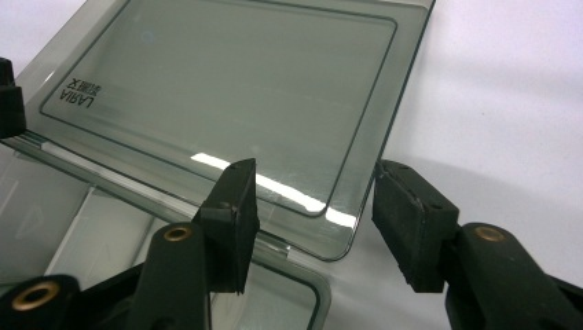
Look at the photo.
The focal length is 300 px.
As for pixel (354, 314) and pixel (40, 121), the farther away is pixel (40, 121).
As for pixel (506, 109) and pixel (344, 39), the farther away is pixel (344, 39).
The real-world distance between pixel (506, 109) and pixel (354, 314) is approximately 10.7 cm.
